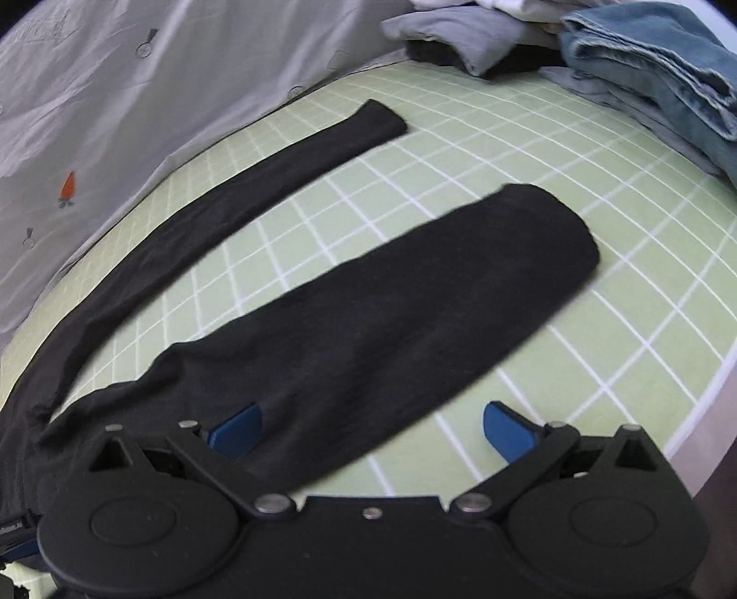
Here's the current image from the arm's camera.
When the spot at (366, 66) and the spot at (476, 173) are compared by camera distance, the farther is the spot at (366, 66).
When the spot at (420, 273) and the spot at (145, 155) are compared by camera distance, the farther is the spot at (145, 155).
When the spot at (233, 140) and the spot at (424, 302) are compared by camera distance, the farther is the spot at (233, 140).
The camera is separated from the spot at (640, 145) by 0.223 m.
